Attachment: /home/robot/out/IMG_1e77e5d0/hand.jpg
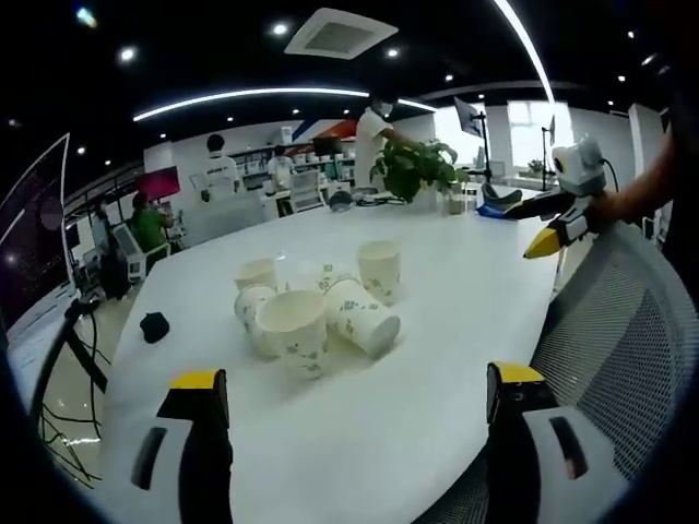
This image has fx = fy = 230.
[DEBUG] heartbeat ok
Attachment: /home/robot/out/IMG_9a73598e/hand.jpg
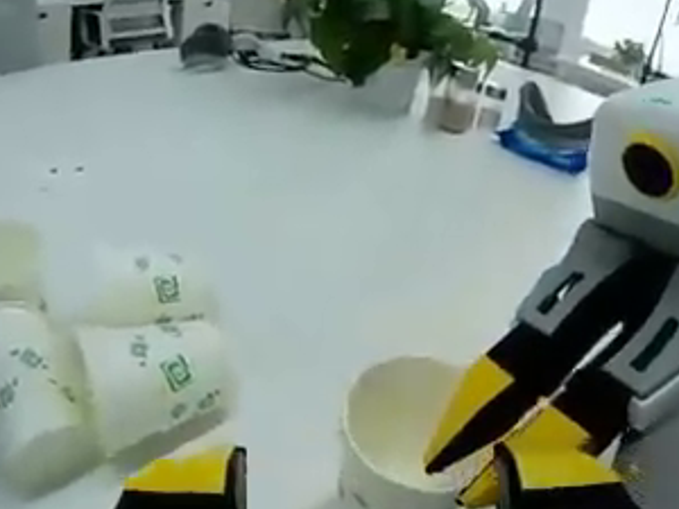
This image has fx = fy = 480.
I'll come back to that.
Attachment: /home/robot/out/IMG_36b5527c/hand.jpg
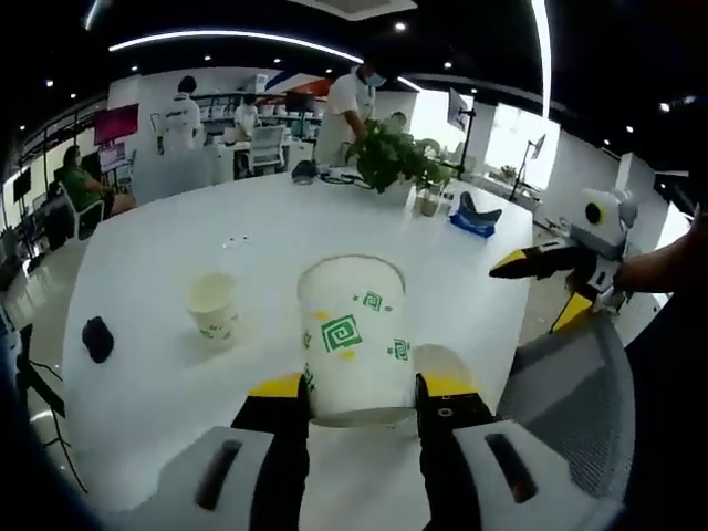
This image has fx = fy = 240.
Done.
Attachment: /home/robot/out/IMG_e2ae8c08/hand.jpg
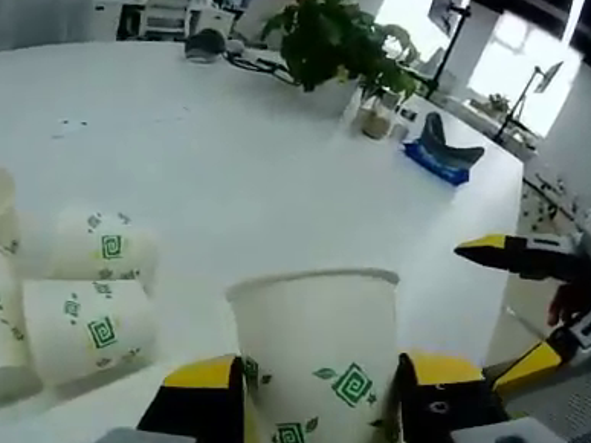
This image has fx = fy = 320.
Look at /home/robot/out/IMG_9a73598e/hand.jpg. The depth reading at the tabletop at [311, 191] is 1.8 ft.
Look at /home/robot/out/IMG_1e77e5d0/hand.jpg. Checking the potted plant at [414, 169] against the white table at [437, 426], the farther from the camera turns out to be the potted plant.
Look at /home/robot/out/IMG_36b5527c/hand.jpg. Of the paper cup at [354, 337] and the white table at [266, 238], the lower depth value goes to the paper cup.
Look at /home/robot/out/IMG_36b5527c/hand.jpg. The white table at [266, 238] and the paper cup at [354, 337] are 1.6 ft apart.
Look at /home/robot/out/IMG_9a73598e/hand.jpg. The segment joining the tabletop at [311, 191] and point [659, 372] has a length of 1.5 ft.
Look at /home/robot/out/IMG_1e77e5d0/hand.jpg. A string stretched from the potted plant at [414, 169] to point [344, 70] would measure 13.1 ft.
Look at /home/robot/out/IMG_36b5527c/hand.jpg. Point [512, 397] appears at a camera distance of 0.9 ft.
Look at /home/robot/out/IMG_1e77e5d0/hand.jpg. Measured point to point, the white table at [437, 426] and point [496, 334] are 0.5 ft apart.
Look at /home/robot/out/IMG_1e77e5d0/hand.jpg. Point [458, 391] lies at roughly 0.6 ft from the camera.
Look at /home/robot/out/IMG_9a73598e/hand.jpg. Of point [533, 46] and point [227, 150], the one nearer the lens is point [227, 150].
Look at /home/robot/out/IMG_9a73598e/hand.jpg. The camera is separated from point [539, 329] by 0.6 ft.
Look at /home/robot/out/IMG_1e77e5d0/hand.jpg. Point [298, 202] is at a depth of 9.8 ft.
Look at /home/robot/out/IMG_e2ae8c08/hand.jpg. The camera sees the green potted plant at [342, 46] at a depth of 2.0 ft.
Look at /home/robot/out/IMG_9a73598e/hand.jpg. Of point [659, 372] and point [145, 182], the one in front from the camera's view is point [659, 372].
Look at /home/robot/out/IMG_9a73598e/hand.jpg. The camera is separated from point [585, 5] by 14.5 ft.
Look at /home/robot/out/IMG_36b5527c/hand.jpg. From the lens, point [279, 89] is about 13.9 ft away.
